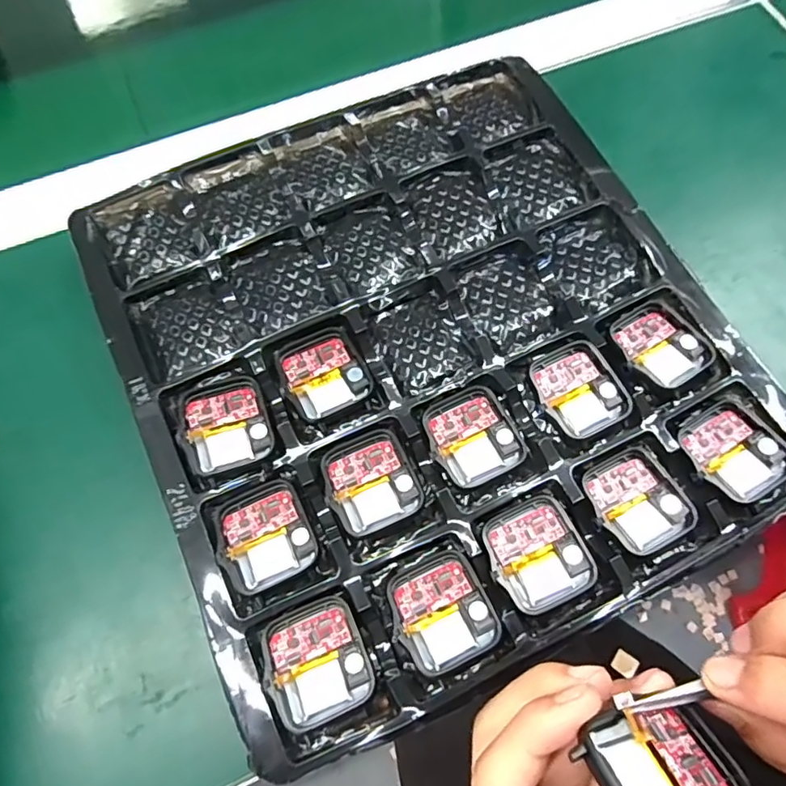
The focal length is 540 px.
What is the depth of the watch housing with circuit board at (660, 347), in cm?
25.5
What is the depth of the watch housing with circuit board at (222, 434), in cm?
24.1
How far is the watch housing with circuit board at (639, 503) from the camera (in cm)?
23.2
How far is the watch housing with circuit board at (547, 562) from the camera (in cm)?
22.2
